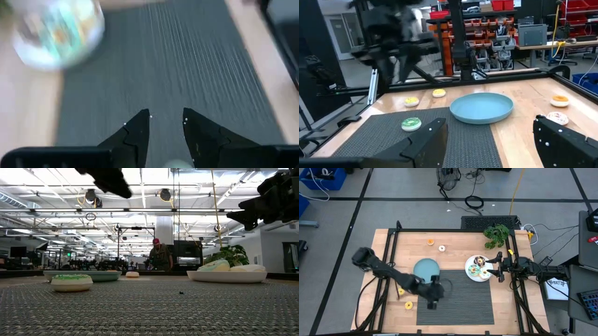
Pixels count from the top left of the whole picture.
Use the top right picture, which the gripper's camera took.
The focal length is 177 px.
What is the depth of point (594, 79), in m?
2.70
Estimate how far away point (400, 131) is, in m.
0.44
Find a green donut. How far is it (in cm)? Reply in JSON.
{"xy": [412, 123], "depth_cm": 44.5}
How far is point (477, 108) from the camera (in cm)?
52.3
